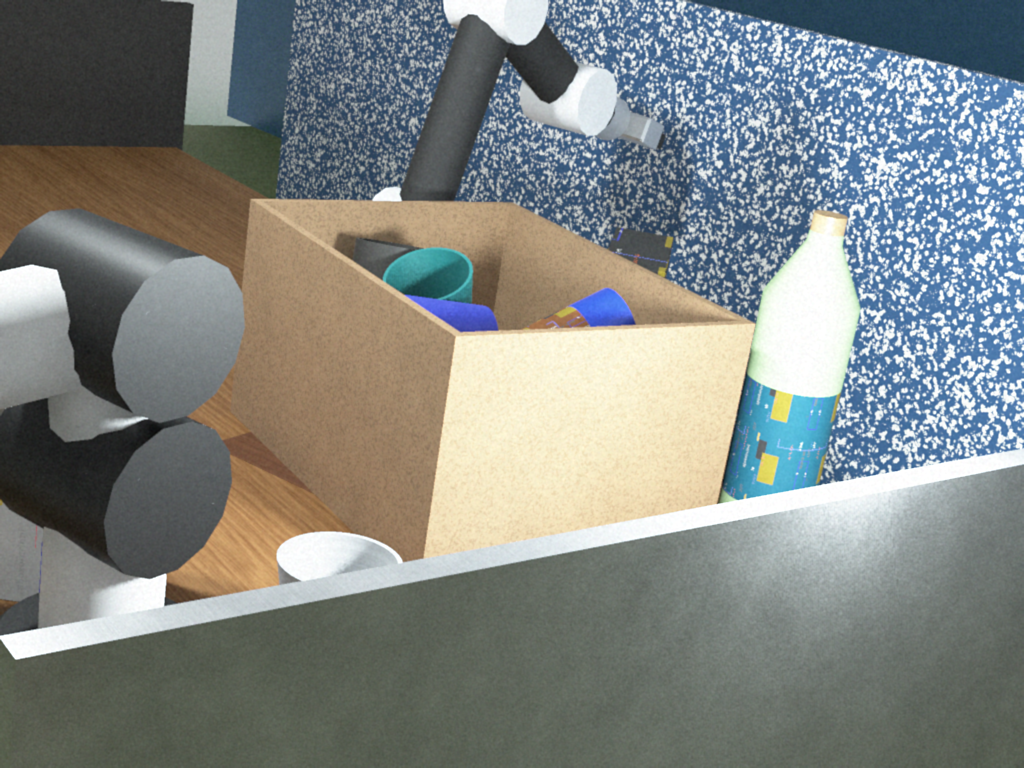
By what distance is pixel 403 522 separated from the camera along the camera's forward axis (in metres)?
1.223

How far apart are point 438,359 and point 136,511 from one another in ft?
1.005

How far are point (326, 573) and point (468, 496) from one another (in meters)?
0.140

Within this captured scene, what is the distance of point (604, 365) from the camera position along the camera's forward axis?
122.5cm

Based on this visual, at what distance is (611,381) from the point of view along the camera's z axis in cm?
123.6

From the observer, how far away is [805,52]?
5.830 feet

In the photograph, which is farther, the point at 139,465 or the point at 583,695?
the point at 139,465

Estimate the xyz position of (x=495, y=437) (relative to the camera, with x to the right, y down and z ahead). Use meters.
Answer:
(-0.013, 0.042, 1.192)

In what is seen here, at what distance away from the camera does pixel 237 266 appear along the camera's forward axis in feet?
6.593

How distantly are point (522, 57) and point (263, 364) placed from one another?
0.486 m

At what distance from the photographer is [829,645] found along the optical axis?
99.3cm

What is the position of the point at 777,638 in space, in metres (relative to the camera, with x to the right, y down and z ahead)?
(0.168, 0.161, 0.955)

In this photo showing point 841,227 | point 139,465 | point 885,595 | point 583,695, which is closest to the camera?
point 583,695

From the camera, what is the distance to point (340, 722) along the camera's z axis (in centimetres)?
75.4

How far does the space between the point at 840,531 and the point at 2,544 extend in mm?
592

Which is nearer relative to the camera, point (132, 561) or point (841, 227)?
point (132, 561)

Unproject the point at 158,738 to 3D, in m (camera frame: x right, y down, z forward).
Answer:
(-0.162, 0.162, 0.689)

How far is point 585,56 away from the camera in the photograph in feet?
6.859

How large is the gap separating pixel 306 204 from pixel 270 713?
2.697ft

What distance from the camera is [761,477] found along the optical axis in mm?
1375

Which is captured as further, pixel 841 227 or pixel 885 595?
pixel 841 227

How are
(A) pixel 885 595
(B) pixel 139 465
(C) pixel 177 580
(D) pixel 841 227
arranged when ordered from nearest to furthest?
(B) pixel 139 465
(A) pixel 885 595
(C) pixel 177 580
(D) pixel 841 227

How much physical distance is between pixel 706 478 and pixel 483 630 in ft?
1.893
